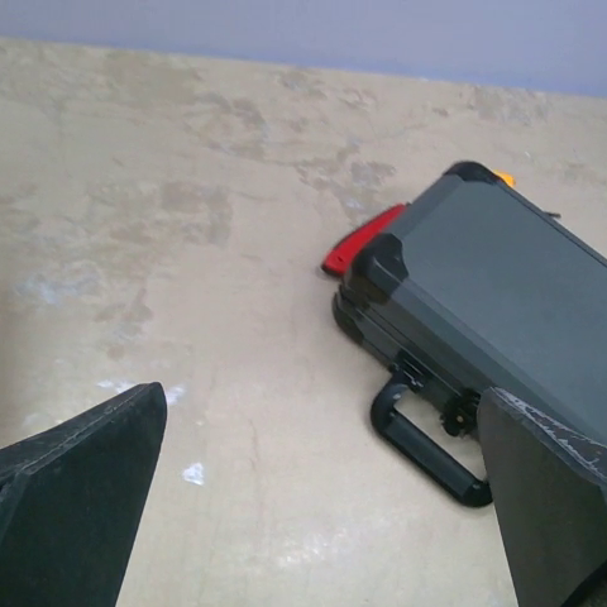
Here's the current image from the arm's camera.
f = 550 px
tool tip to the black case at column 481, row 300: 348 mm.
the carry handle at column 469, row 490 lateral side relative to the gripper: Right.
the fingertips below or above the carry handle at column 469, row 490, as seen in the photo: Above.
